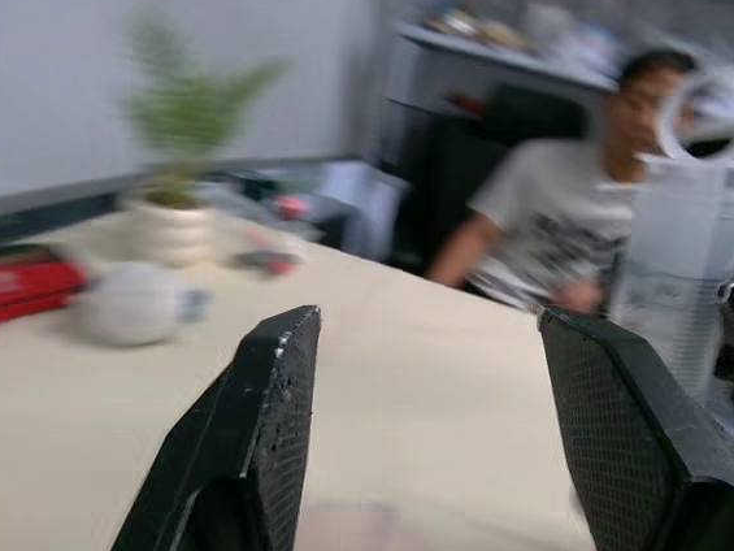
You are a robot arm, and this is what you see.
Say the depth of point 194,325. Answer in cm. about 53.1 cm
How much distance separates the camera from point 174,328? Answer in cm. about 48.1 cm
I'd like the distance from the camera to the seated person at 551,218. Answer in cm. about 119.8 cm
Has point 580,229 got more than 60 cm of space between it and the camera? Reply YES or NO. YES
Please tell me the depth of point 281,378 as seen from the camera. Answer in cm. about 7.3 cm
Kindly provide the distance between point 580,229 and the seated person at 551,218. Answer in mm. about 69 mm
